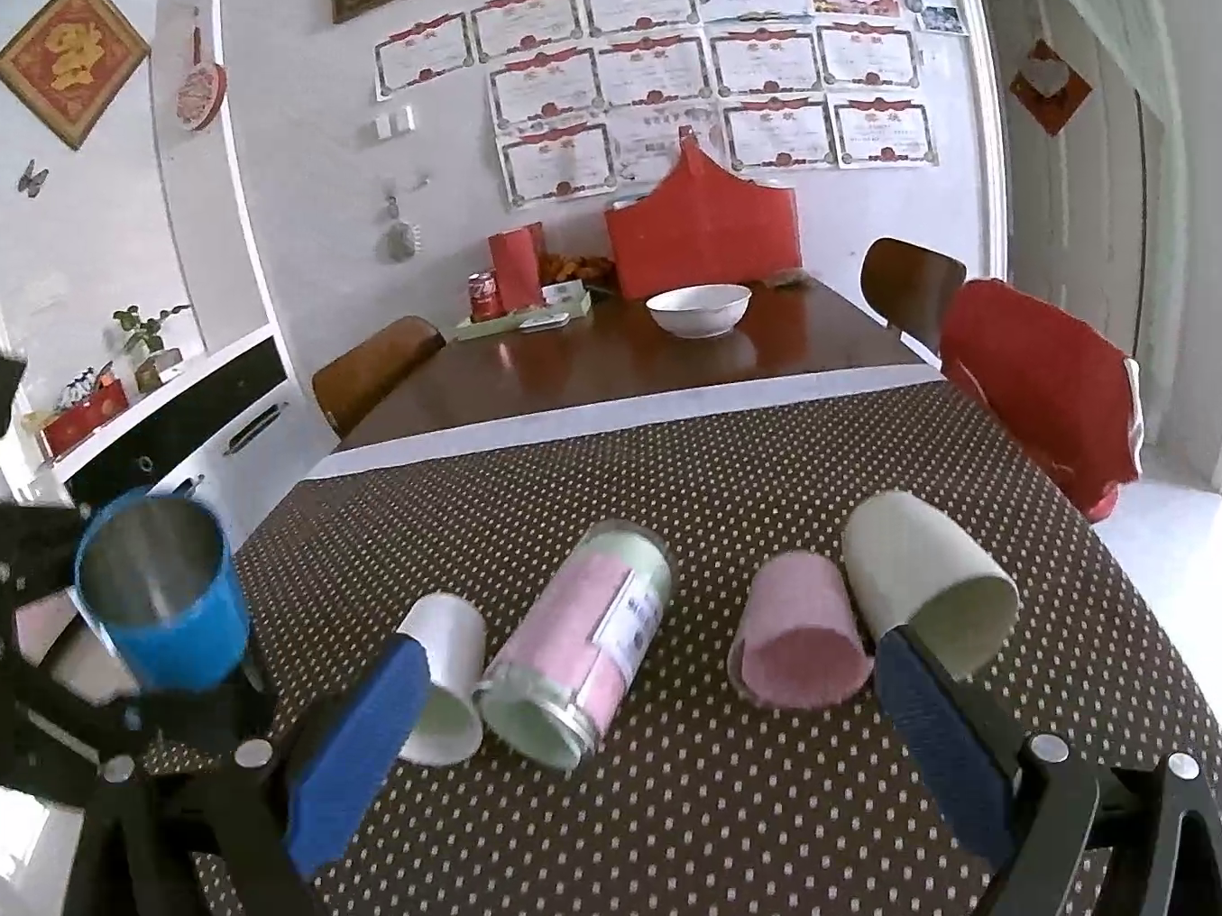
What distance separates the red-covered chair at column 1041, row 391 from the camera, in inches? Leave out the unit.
21.0
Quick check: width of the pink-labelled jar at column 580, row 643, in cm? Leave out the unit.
6.4
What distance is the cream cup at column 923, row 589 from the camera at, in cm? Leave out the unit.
23.5
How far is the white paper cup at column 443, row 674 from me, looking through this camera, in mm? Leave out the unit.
255
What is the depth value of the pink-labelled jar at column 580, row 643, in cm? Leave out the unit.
26.0
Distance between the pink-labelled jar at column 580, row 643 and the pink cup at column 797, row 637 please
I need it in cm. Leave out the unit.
10.7
